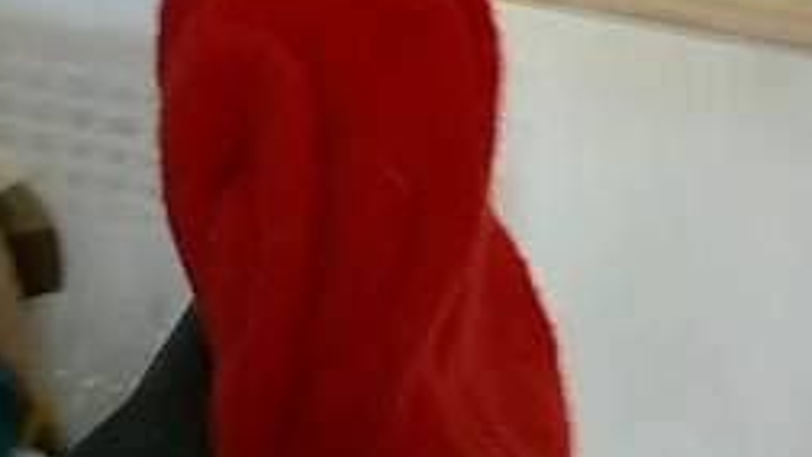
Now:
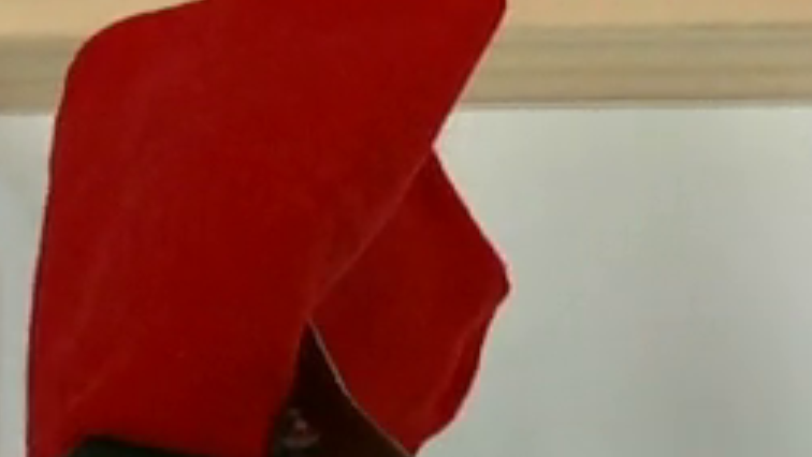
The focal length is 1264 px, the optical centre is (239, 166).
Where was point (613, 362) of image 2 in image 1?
out of view
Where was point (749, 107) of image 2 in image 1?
out of view
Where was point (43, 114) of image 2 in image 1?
out of view
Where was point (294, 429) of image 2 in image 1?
on the gripper
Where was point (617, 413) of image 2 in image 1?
out of view
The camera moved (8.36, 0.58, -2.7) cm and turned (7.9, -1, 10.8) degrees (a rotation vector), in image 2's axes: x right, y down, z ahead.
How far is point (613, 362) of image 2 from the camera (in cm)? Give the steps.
Same point in image 1: out of view, so can't triangulate
Estimated depth ≈ 37.8 cm
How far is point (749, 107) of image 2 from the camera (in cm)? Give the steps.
Same point in image 1: out of view, so can't triangulate
Estimated depth ≈ 41.2 cm
